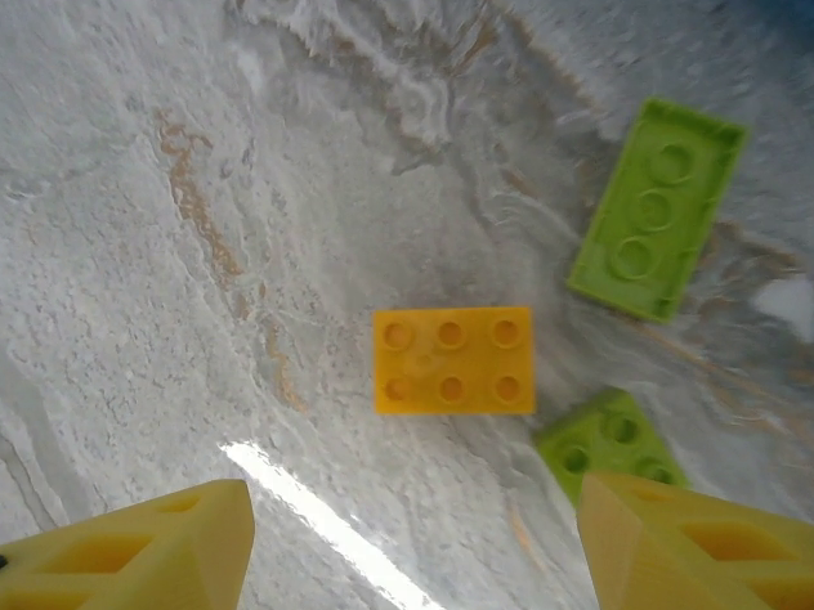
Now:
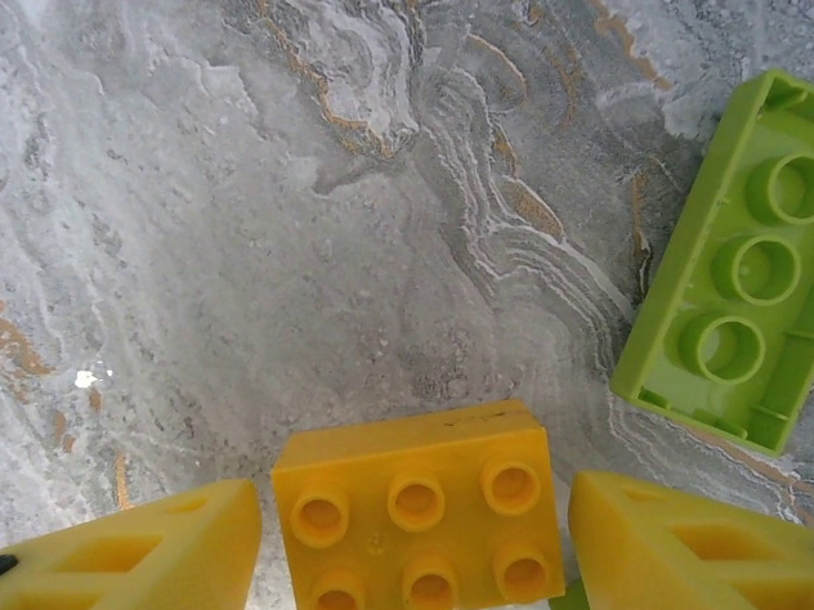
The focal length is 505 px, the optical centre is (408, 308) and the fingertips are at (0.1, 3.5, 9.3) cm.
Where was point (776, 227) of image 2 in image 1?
[662, 186]
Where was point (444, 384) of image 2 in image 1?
[463, 286]
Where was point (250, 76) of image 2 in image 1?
[360, 115]
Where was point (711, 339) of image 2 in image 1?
[625, 253]
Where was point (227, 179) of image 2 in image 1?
[344, 168]
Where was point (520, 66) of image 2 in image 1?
[510, 104]
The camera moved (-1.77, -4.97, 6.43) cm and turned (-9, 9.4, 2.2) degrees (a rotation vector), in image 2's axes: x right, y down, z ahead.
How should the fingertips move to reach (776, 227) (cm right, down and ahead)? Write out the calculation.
Match in image 1: (662, 186)
Lens distortion: small
Without the rotation = (662, 186) rotated by (9, -9.4, -2.2) degrees = (569, 101)
Parallax in x = 569 - 776 = -207 px
Pixels from centre = 569 - 408 = 161 px
Depth = (focal length · move right - pixels from centre · move ahead) / parallax = (505 · (-1.77) - 161 · 6.43) / (-207) = (-893.85 - 1035.23) / (-207) = -1929.08 / (-207) = 9.3 cm
Right of the camera = (x - centre x) · depth / focal length = (776 - 408) · 9.3 / 505 = 6.8 cm
Down from the camera = (y - centre y) · depth / focal length = (227 - 308) · 9.3 / 505 = -1.5 cm
From the fingertips = (right, down, depth) - fingertips = (6.8, -1.5, 9.3) - (0.1, 3.5, 9.3) = (6.7, -5.0, 0.0) cm
If I closed now, would that point be between the fingertips? no
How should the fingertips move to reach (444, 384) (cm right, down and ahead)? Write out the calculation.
Match in image 1: (463, 286)
Lens distortion: small
Without the rotation = (463, 286) rotated by (9, -9.4, -2.2) degrees = (378, 205)
Parallax in y = 205 - 384 = -179 px
Pixels from centre = 205 - 308 = -103 px
Depth = (focal length · move down - pixels from centre · move ahead) / parallax = (505 · (-4.97) - (-103) · 6.43) / (-179) = (-2509.85 - (-662.29)) / (-179) = -1847.56 / (-179) = 10.3 cm
Right of the camera = (x - centre x) · depth / focal length = (444 - 408) · 10.3 / 505 = 0.7 cm
Down from the camera = (y - centre y) · depth / focal length = (384 - 308) · 10.3 / 505 = 1.6 cm
From the fingertips = (right, down, depth) - fingertips = (0.7, 1.6, 10.3) - (0.1, 3.5, 9.3) = (0.6, -1.9, 1.0) cm
If I closed now, would that point be between the fingertips? no
